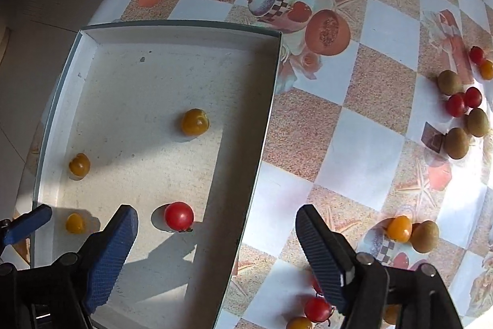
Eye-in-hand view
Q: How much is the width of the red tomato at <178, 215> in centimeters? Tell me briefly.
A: It measures about 2.3 centimeters.
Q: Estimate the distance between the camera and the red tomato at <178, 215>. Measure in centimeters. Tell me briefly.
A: The red tomato at <178, 215> sits about 17.7 centimeters away.
